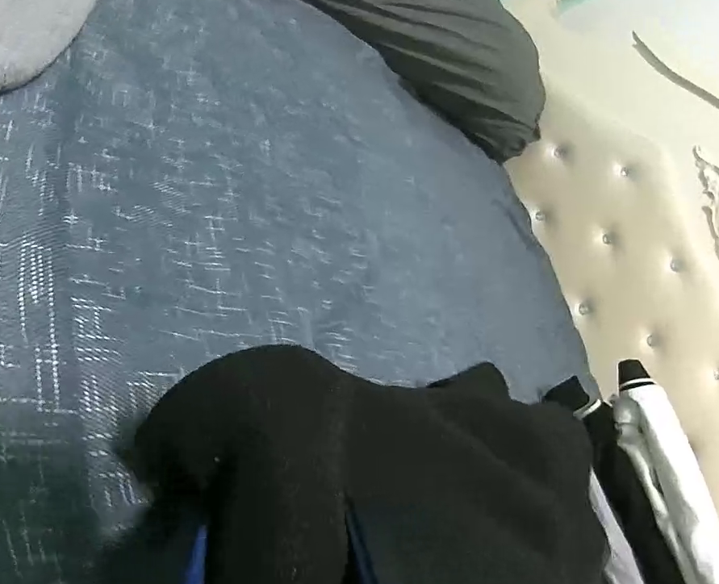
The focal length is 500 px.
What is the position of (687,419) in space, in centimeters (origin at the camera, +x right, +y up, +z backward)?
(56.7, -18.1, -69.2)

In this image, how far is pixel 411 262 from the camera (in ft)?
1.298

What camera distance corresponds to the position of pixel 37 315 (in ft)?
0.388

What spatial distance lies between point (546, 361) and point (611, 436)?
15.3 cm

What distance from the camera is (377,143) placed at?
1.575ft

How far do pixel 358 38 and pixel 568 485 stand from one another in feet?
1.965

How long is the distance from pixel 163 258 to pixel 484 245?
51.2 centimetres

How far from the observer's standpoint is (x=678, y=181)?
2.538 ft

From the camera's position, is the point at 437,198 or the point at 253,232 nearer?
the point at 253,232

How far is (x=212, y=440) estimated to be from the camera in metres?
0.122

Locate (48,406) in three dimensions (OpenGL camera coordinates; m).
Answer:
(-0.081, -0.028, -0.109)

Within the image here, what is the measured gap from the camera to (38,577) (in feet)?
0.275

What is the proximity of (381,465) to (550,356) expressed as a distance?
21.84 inches

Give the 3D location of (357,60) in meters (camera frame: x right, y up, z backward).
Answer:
(0.007, 0.290, -0.574)

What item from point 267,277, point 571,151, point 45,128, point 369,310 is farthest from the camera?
point 571,151

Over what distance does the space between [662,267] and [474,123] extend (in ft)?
1.346

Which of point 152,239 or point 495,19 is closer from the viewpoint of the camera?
point 152,239

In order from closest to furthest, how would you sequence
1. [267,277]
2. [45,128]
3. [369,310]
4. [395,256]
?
[45,128] → [267,277] → [369,310] → [395,256]

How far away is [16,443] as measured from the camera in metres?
0.097

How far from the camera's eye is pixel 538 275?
78.2 cm

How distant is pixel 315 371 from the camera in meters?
0.149

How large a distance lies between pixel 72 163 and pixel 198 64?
152 millimetres

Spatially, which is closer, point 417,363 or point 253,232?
point 253,232
